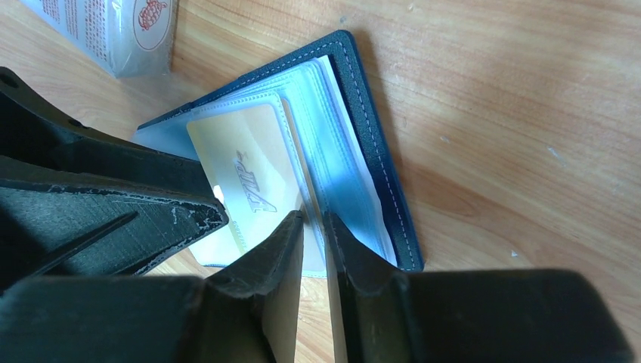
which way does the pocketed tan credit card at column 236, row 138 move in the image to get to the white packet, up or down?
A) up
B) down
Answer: A
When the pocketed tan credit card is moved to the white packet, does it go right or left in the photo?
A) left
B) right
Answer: A
